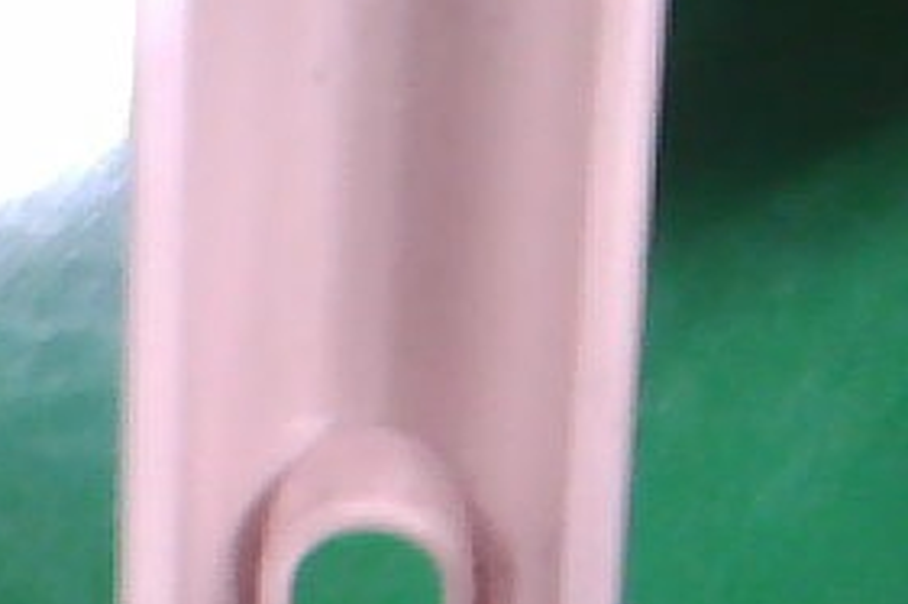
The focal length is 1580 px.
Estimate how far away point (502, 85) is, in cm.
10.7
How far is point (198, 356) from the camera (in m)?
0.103
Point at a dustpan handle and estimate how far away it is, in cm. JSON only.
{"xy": [395, 205], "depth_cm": 11.4}
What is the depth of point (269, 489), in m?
0.115
